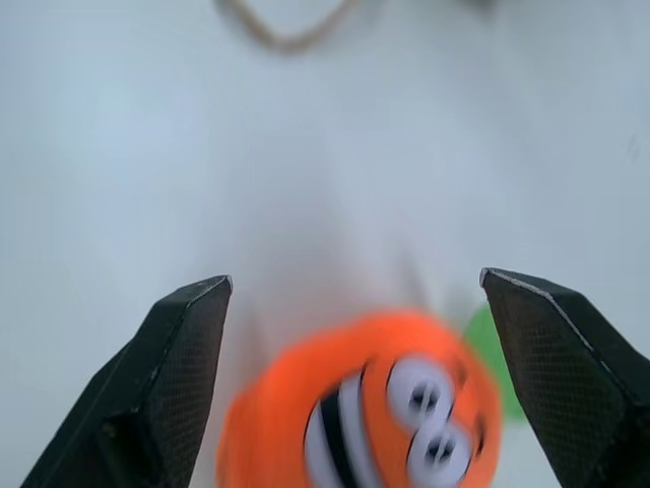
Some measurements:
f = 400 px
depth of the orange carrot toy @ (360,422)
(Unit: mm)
It's 109 mm away.
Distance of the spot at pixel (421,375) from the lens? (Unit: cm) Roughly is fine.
It's roughly 12 cm from the lens.
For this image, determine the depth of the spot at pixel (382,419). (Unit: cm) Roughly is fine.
It's roughly 11 cm from the lens.
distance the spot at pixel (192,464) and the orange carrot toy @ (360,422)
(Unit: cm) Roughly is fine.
It's about 5 cm.
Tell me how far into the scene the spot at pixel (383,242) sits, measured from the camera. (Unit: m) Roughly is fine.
0.17 m, roughly.
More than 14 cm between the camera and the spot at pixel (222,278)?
No.
